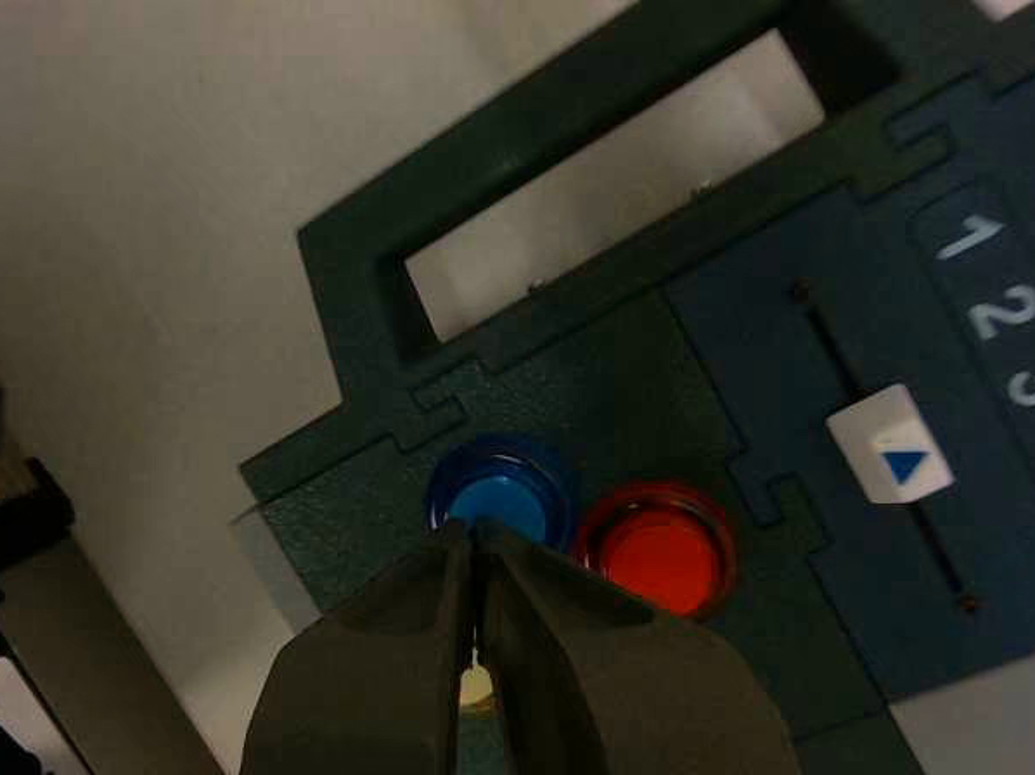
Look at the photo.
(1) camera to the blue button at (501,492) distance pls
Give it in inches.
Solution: The blue button at (501,492) has a depth from the camera of 6 in.
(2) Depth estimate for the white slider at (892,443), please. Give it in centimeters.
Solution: The depth of the white slider at (892,443) is 13 cm.
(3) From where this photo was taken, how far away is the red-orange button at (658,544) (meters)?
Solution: The red-orange button at (658,544) appears at a camera distance of 0.15 m.
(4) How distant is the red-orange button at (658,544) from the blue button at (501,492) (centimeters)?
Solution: The segment joining the blue button at (501,492) and the red-orange button at (658,544) has a length of 3 cm.
